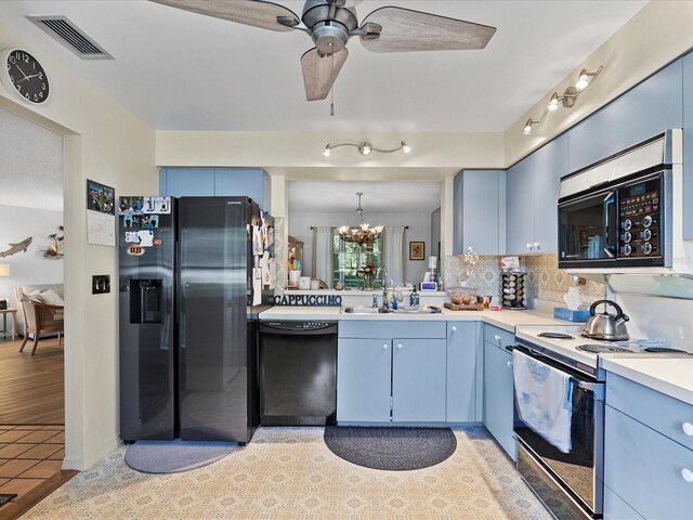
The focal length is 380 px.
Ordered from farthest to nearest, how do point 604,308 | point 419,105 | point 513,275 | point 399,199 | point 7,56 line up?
point 399,199, point 513,275, point 419,105, point 604,308, point 7,56

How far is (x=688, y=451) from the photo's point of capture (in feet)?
3.85

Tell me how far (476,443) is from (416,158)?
231 centimetres

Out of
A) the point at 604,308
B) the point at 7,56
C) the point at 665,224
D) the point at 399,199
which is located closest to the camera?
the point at 665,224

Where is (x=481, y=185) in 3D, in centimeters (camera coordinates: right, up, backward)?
(119, 66, -337)

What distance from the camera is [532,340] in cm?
212

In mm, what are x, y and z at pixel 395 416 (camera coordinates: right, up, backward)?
(383, -1215, -2953)

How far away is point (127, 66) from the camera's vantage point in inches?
88.5

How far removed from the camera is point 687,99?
1.48 meters

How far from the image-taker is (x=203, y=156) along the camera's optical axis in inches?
131

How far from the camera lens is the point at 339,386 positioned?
2977 mm

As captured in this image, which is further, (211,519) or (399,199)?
(399,199)

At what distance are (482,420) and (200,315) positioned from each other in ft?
7.46

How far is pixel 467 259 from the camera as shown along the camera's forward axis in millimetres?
3422

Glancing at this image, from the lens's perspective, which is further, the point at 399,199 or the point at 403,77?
the point at 399,199

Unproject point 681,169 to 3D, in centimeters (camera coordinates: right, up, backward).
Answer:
(132, 35, -149)

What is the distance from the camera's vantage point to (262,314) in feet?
9.75

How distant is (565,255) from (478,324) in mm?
934

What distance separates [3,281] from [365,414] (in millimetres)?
7428

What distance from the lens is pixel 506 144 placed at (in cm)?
325

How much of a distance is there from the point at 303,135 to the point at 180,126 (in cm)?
103

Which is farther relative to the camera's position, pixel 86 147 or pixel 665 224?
pixel 86 147

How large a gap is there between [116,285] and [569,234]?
301 centimetres
